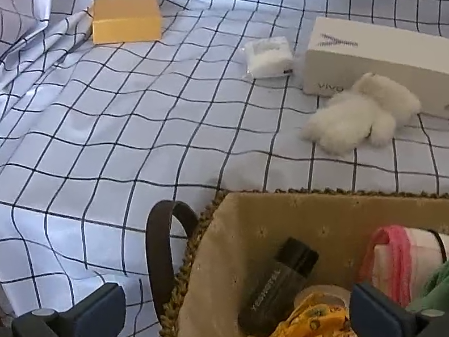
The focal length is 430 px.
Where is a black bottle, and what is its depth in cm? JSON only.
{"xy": [279, 284], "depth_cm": 27.1}
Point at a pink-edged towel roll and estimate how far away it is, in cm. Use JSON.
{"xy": [398, 256], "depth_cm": 25.0}
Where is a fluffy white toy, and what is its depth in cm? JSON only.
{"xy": [359, 113], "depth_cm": 32.6}
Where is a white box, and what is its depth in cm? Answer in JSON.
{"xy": [395, 65], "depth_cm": 35.1}
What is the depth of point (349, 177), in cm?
30.6
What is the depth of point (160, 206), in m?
0.214
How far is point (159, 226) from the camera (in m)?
0.201
